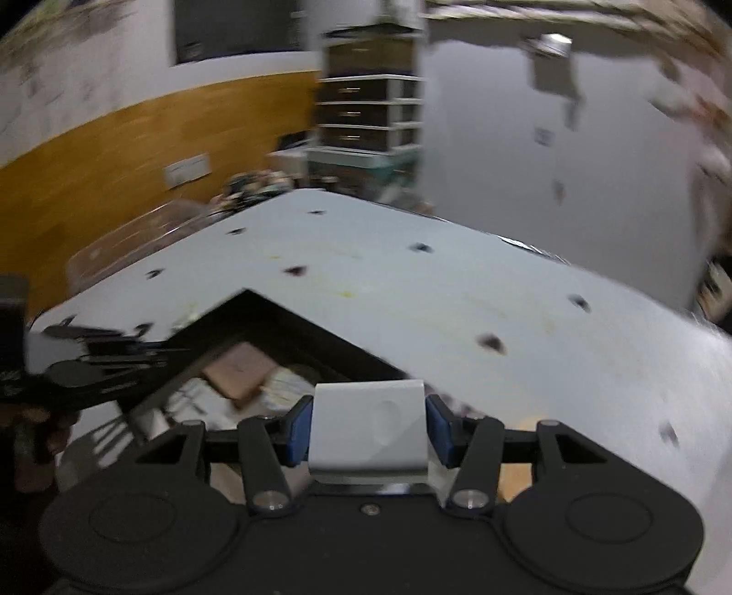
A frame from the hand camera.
estimated depth of the spot at pixel (232, 152) - 45.4 inches.
farthest of the spot at pixel (354, 241) and the spot at pixel (300, 296) - The spot at pixel (354, 241).
closer one (the spot at pixel (274, 375), the spot at pixel (124, 203)) - The spot at pixel (274, 375).
Euclidean the spot at pixel (300, 296)–the spot at pixel (114, 115) - 40.2 inches.
the spot at pixel (114, 115) distance to camera - 28.1 inches.
the spot at pixel (484, 182) camera distance - 44.1 inches.
